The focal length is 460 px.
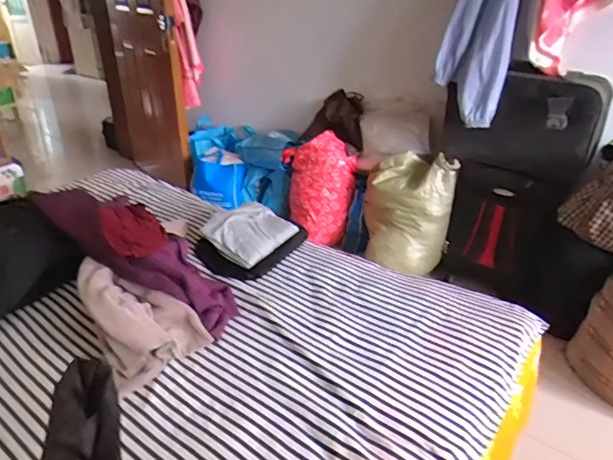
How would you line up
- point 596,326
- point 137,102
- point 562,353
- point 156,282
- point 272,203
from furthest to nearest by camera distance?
point 137,102
point 272,203
point 562,353
point 596,326
point 156,282

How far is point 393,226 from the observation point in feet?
5.870

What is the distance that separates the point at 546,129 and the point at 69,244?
4.607ft

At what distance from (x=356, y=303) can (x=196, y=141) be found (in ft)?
5.311

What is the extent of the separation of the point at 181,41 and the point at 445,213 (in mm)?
1428

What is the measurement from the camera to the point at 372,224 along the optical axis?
192.2 cm

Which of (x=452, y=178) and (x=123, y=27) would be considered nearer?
(x=452, y=178)

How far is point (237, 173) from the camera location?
7.258ft

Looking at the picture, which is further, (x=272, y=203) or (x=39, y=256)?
(x=272, y=203)

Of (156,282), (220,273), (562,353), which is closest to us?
(156,282)

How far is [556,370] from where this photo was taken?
150.4 cm

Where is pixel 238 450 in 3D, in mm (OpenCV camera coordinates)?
(-108, 351, 728)

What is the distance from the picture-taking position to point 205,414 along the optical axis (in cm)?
79.6

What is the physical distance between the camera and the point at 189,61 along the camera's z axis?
7.263 feet

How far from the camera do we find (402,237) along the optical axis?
178.9cm

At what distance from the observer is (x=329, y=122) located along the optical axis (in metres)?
1.995

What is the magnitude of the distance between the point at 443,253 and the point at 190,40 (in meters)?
1.528

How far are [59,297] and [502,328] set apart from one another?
0.981 meters

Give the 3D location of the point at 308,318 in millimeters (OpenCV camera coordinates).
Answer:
(6, 196, 1020)

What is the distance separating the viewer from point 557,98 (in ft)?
4.551

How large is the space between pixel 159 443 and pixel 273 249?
54.6 centimetres

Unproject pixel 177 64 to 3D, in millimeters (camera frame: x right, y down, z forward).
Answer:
(-600, -767, 2130)

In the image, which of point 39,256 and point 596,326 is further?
point 596,326
